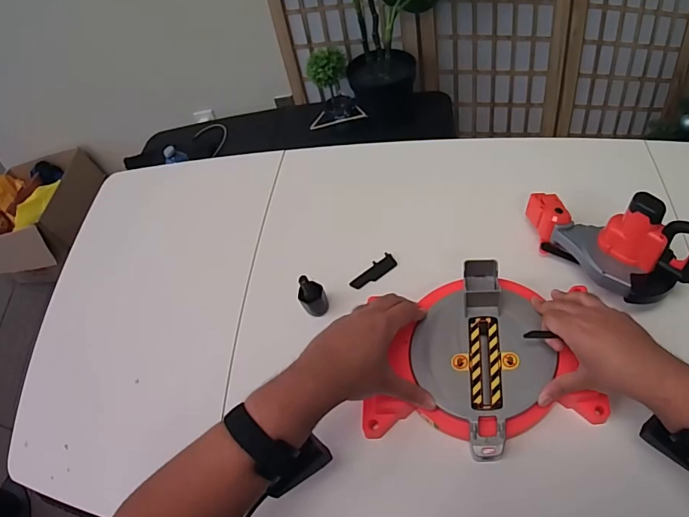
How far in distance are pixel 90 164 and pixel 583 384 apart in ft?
6.10

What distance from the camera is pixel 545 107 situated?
125.5 cm

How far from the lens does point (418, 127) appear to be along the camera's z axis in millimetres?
1226

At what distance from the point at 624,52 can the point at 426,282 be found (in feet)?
3.39

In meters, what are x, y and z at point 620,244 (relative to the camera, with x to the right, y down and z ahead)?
(0.310, -0.017, 0.458)

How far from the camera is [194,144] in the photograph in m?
1.32

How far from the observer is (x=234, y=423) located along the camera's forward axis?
35.4 centimetres

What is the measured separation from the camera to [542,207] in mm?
529

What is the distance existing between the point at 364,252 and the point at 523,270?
203mm

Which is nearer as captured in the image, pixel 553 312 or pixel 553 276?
pixel 553 312

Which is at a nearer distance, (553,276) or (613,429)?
(613,429)

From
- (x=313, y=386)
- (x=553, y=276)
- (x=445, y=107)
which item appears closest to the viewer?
(x=313, y=386)

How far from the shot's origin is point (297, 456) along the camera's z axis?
1.200ft

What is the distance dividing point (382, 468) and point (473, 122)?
1150mm

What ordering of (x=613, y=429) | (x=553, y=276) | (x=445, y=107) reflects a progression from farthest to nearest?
1. (x=445, y=107)
2. (x=553, y=276)
3. (x=613, y=429)

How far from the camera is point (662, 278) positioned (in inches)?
17.39

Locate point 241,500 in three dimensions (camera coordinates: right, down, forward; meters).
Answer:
(-0.092, 0.192, 0.333)

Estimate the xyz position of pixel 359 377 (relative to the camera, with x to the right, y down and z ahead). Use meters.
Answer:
(0.011, 0.100, 0.383)

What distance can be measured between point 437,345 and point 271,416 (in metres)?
0.20

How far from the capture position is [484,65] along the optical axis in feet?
3.89

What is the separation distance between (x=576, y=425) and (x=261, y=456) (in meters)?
0.32

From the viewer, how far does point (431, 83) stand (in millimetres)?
1278
